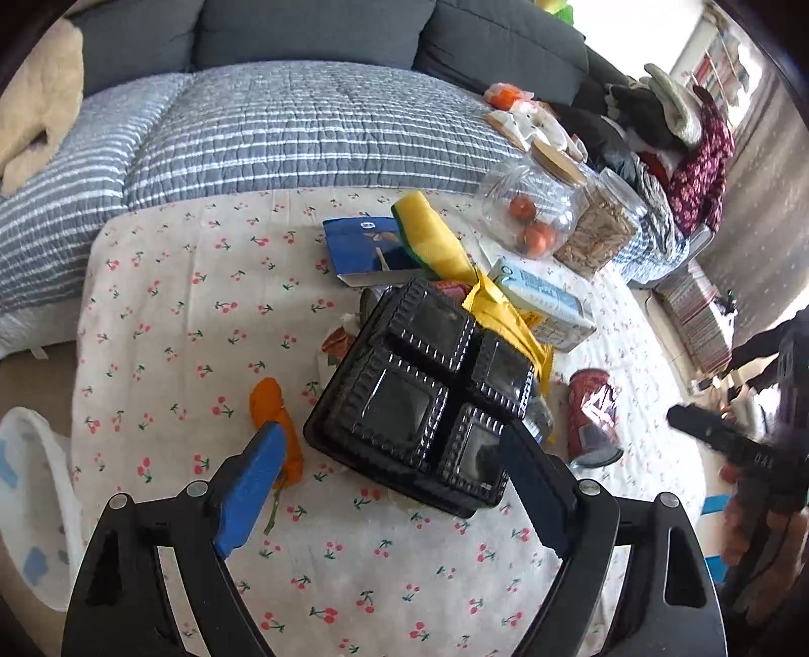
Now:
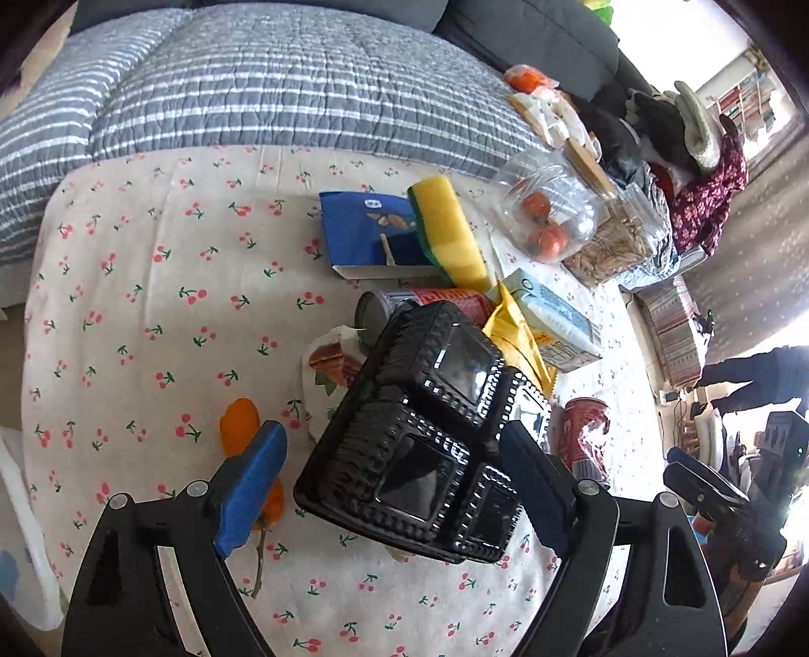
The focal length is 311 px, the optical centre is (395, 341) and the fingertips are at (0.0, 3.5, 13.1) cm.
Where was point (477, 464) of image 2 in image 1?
[460, 405]
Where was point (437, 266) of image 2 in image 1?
[423, 265]
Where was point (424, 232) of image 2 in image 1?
[405, 235]
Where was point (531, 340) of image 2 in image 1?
[518, 319]
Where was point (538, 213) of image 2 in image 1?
[518, 213]
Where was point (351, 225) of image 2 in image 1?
[351, 243]
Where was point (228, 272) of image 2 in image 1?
[254, 288]
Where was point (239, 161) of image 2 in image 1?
[255, 204]
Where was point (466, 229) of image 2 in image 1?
[443, 231]
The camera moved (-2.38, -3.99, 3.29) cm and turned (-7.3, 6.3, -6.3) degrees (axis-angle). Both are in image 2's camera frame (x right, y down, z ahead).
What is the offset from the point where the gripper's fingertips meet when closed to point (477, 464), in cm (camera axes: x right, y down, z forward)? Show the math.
Same point in image 1: (460, 405)
Lens distortion: too large to triangulate
Depth by eye ≈ 12.0 cm
Right of the camera ≈ 3.4 cm
Down from the camera ≈ 5.2 cm
From the fingertips = (right, down, depth) - fingertips = (3.4, 5.2, 12.0) - (0.0, 3.5, 13.1) = (3.4, 1.7, -1.1) cm
Would the fingertips close on that exact spot? maybe
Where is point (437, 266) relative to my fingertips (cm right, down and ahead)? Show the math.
Same point in image 1: (423, 265)
Lens distortion: small
Without the rotation = (423, 265) rotated by (7.3, -6.3, 6.3) degrees = (400, 224)
Disparity in y = 224 - 266 = -42 px
Pixels from centre = 224 - 341 = -117 px
Depth = (focal length × move down - pixels from centre × move ahead) / disparity = (311 × (-3.99) - (-117) × 3.29) / (-42) = (-1240.89 - (-384.93)) / (-42) = -855.96 / (-42) = 20.4 cm
Right of the camera ≈ 2.8 cm
Down from the camera ≈ -5.1 cm
From the fingertips = (right, down, depth) - fingertips = (2.8, -5.1, 20.4) - (0.0, 3.5, 13.1) = (2.8, -8.6, 7.3) cm
Would the fingertips close on that exact spot? no
